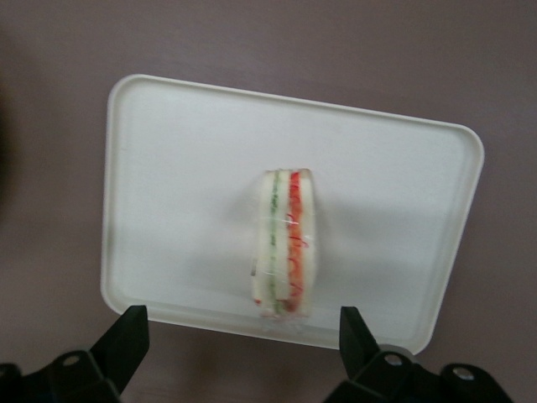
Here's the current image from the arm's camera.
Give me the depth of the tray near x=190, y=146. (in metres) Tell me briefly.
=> The z-distance from the camera to the tray near x=190, y=146 is 0.341 metres.
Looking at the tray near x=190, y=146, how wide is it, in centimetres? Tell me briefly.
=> Side to side, the width of the tray near x=190, y=146 is about 27.2 centimetres.
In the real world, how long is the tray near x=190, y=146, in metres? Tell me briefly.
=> The real-world length of the tray near x=190, y=146 comes to approximately 0.390 metres.
